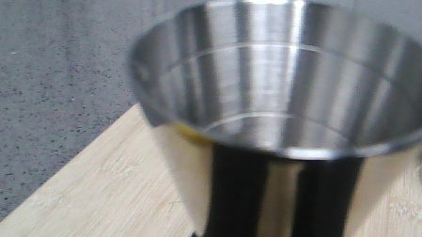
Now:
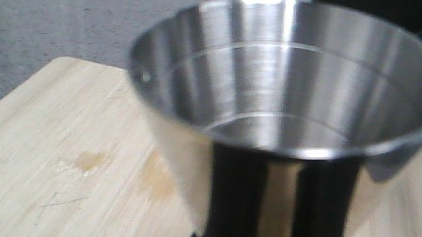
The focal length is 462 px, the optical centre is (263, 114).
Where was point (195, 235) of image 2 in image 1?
on the gripper
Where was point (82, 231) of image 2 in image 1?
hidden
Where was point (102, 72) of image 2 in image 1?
hidden
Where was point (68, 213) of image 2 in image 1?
hidden
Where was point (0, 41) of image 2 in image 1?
[102, 62]
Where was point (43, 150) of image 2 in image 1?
hidden
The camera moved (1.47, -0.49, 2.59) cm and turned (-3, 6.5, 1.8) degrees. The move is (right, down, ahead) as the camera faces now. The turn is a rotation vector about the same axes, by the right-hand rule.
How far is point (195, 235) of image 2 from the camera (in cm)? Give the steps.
Same point in image 1: it moves with the camera, so can't triangulate
Depth by eye: about 8.8 cm
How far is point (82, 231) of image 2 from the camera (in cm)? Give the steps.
Same point in image 1: hidden, so can't triangulate
Depth by eye: about 20.1 cm
